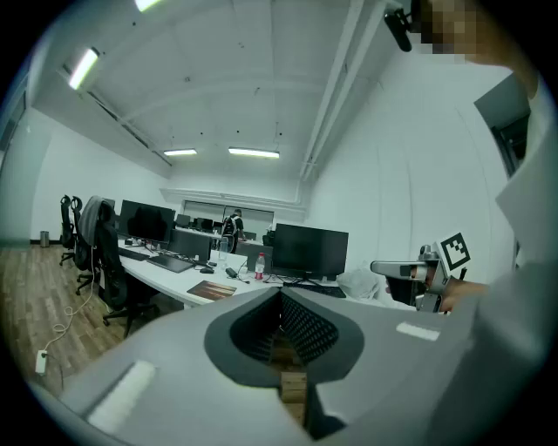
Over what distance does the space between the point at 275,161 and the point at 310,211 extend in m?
1.896

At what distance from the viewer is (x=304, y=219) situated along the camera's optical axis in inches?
161.34

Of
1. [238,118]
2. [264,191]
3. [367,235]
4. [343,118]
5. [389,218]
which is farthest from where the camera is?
[264,191]

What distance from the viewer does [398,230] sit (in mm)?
708

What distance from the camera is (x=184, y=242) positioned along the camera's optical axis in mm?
1143

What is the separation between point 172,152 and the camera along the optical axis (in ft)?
9.179

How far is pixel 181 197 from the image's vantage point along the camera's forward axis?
13.997 ft

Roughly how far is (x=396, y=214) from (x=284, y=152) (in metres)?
3.327

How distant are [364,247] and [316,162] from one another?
2945mm

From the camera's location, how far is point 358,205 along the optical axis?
1.304 m

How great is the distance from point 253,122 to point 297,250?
2.963m

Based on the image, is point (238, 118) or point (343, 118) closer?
point (343, 118)

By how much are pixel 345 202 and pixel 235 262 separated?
1551 millimetres

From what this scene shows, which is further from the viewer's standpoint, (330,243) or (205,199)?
(205,199)

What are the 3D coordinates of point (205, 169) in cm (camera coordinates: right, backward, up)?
(-256.6, -416.8, 186.7)

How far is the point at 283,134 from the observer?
278.9 cm

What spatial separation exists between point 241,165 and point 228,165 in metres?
0.472

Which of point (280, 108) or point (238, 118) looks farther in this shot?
point (238, 118)

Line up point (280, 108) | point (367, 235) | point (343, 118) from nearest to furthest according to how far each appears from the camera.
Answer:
1. point (367, 235)
2. point (343, 118)
3. point (280, 108)

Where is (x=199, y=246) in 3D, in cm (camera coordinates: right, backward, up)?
(-74.6, -113.7, -24.2)

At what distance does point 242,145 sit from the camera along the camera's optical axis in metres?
3.303

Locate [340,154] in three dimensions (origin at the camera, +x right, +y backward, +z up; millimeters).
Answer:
(1071, -1968, 1143)

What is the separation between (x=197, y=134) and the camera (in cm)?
290.4
